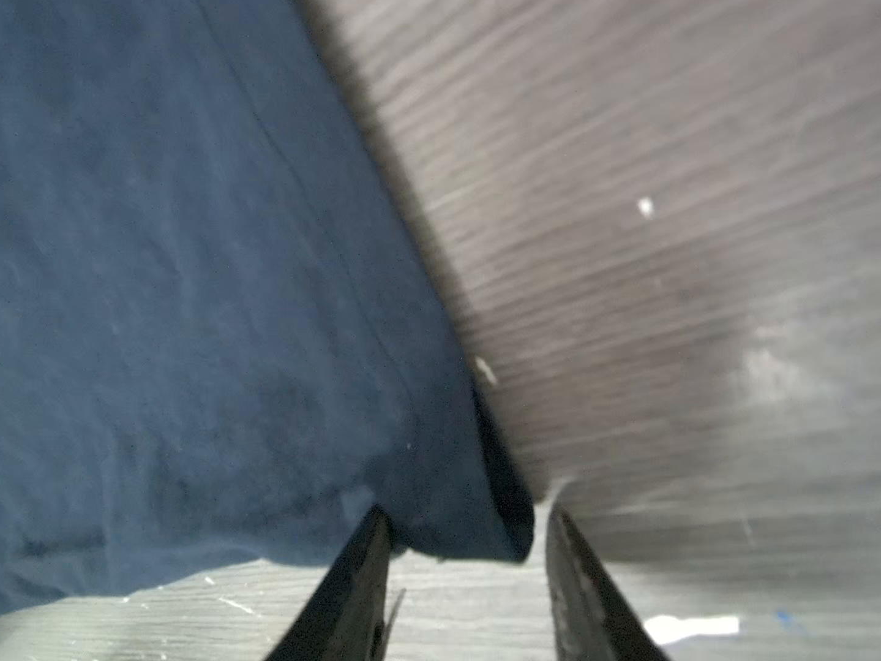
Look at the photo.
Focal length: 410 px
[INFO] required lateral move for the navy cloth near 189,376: left
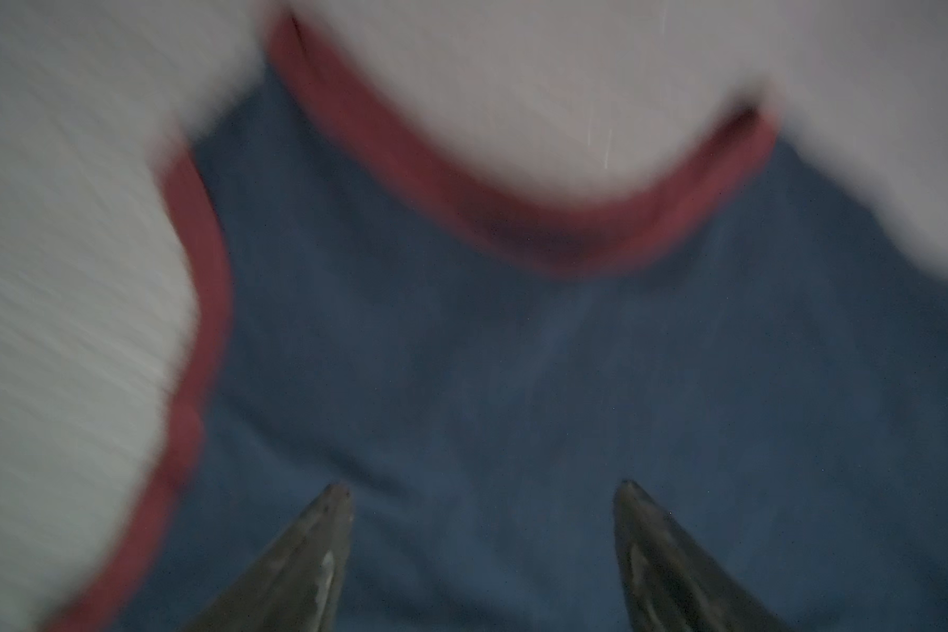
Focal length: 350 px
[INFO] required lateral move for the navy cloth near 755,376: right
